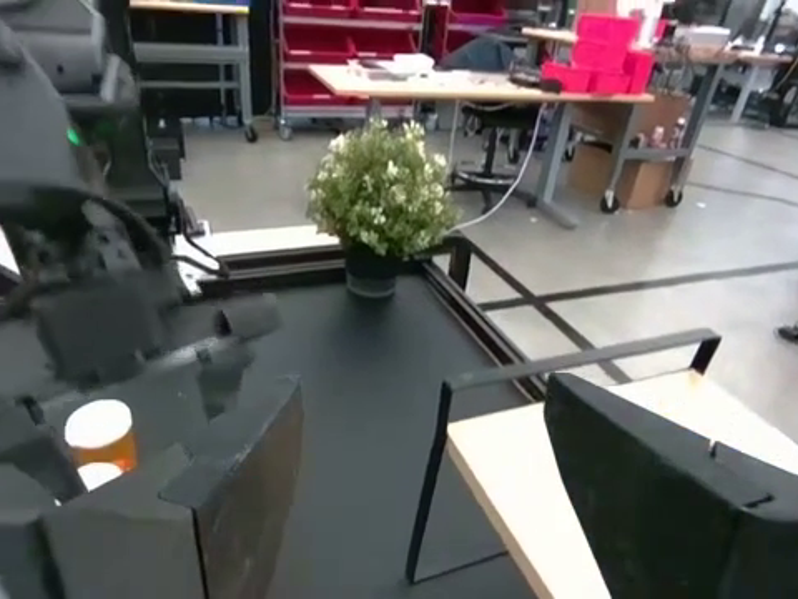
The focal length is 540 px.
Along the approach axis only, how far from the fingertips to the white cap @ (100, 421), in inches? Something like 9.8 in.
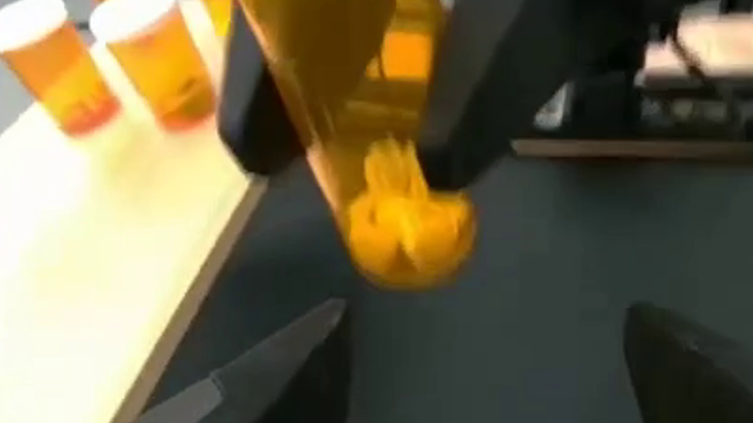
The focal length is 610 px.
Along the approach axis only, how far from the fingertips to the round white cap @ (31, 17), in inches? Something like 9.9 in.
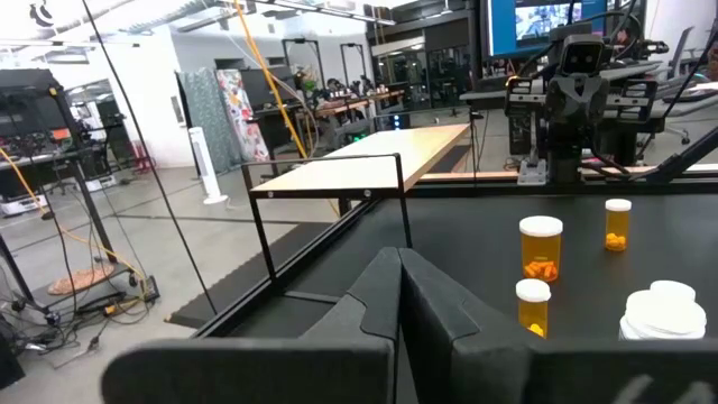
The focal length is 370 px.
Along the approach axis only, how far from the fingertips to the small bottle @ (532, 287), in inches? Something like 6.9 in.
